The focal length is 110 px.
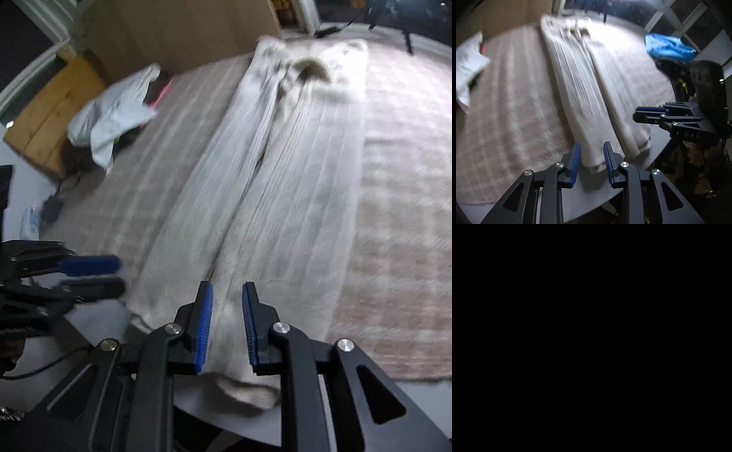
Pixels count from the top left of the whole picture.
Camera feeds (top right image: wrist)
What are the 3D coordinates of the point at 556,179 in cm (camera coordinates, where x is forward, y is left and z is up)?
(6.2, 2.6, -4.5)

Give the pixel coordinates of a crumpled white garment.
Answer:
[468,68]

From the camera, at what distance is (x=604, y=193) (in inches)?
5.81

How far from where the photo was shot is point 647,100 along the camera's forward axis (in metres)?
0.255

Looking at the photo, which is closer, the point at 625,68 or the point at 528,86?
the point at 528,86

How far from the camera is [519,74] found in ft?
0.559

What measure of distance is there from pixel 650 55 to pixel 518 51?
1.709 ft

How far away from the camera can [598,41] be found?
286mm

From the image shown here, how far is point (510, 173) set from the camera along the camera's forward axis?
0.111m

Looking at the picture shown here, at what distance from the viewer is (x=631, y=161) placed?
0.607 feet

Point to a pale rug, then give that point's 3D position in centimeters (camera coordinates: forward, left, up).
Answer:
[507,120], at (13.7, 14.5, -0.8)

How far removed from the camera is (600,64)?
0.240 metres

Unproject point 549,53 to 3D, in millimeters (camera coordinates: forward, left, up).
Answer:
(203, 101, 146)

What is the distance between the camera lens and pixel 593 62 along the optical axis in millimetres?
237

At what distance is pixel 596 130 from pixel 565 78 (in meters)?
0.113

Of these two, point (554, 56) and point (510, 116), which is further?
point (554, 56)

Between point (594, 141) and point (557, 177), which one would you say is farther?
point (594, 141)

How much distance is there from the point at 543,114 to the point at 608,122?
11.4cm

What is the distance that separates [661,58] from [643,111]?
377mm
